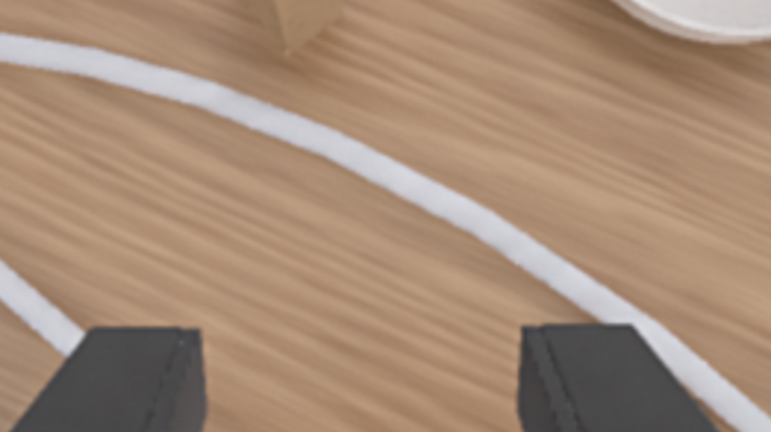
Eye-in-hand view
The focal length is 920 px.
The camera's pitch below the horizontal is 78 degrees.
